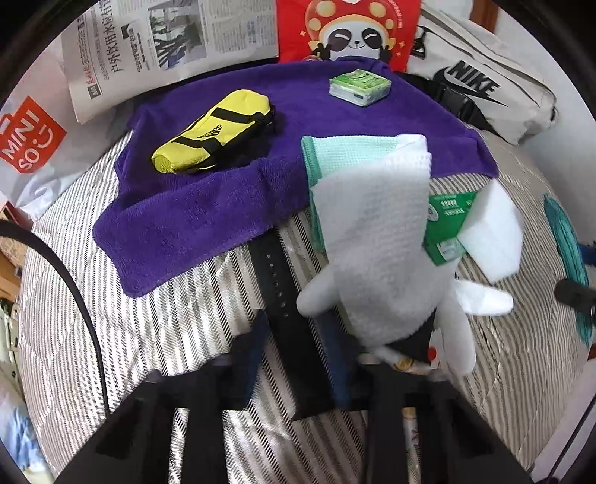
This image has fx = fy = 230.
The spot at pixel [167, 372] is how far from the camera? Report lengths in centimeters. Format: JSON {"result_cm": 11.0}
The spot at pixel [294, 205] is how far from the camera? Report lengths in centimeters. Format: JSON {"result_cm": 14.4}
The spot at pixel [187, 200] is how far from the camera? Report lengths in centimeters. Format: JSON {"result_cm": 12.0}
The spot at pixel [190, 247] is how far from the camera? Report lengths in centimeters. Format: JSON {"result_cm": 13.3}
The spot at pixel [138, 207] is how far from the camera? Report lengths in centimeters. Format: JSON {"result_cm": 11.4}
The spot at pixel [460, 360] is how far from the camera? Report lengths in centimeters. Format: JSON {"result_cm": 9.8}
